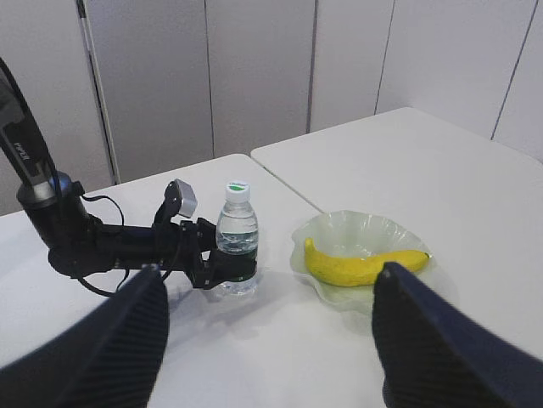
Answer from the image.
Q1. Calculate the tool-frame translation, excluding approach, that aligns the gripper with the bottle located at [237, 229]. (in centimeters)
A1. left 3.6 centimeters / down 21.3 centimeters

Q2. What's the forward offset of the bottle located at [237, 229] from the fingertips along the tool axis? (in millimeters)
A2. 393 millimeters

